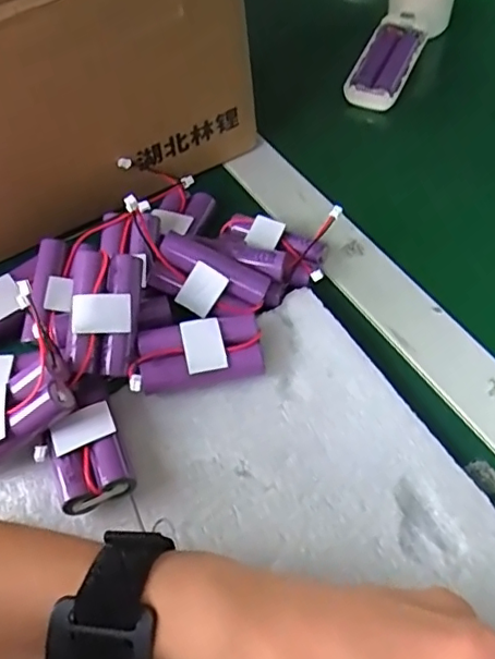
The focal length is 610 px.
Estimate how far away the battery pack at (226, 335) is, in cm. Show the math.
Opposite edges: (129, 372), (261, 349)
Real size ≈ 7.2 cm
Size in pixels = √((261 − 129)² + (372 − 349)²) = 134 px
Depth = focal length × real size / size in pixels = 610 × 7.2 / 134 = 32.8 cm
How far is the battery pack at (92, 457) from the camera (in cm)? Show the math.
Opposite edges: (72, 413), (102, 504)
Real size ≈ 4.7 cm
Size in pixels = √((102 − 72)² + (504 − 413)²) = 96 px
Depth = focal length × real size / size in pixels = 610 × 4.7 / 96 = 29.9 cm
